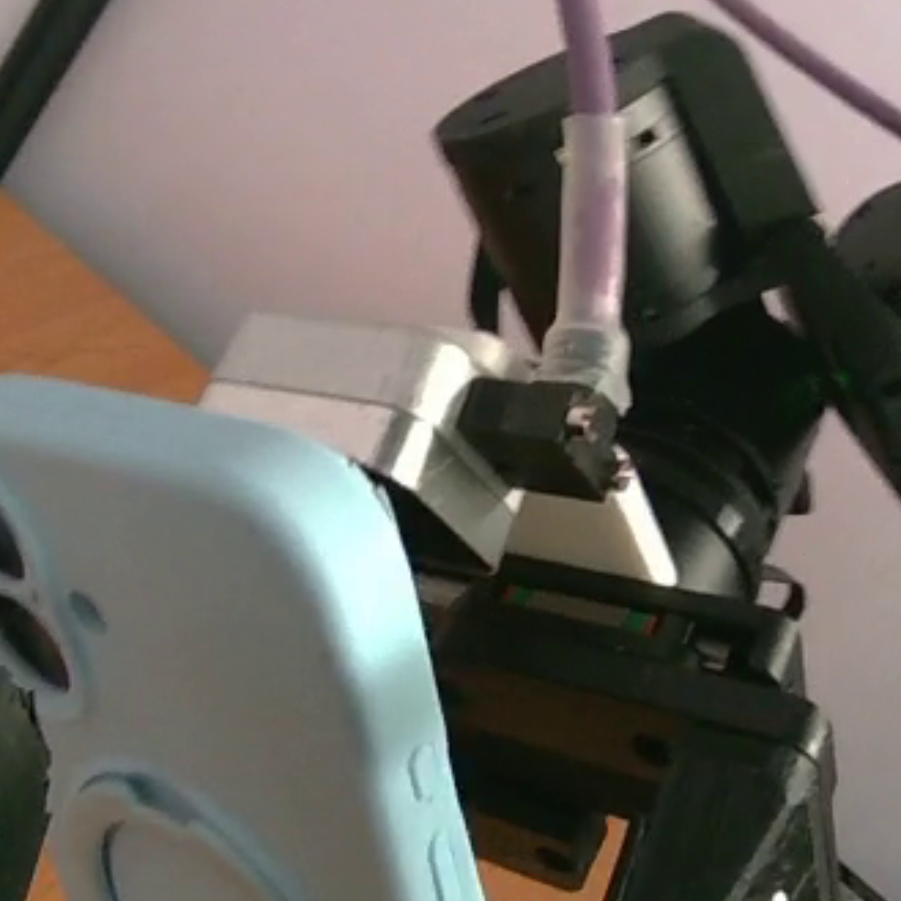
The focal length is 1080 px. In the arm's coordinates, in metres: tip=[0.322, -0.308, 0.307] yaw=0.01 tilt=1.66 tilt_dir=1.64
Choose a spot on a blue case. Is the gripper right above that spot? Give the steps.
Blue case: at (187, 576)
Where the gripper would land: below the picture
Error right in the picture ≈ -0.032 m
Error up in the picture ≈ 0.011 m
Picture right, in the arm's axes = (cos(yaw), sin(yaw)) = (cos(0.01), sin(0.01)) = (1.000, 0.010)
Picture up, in the arm's axes = (-sin(yaw), cos(yaw)) = (-0.010, 1.000)
Move = error right × picture right + error up × picture up = -0.032 × (1.000, 0.010) + 0.011 × (-0.010, 1.000) = (-0.032, 0.011) m
Goal = tip + move = (0.322, -0.308) + (-0.032, 0.011) = (0.290, -0.297) m
Distance to move = √((-0.032)² + 0.011²) = 0.034 m
Lined up (within 0.02 m)? 0.034 ≥ 0.02, so no
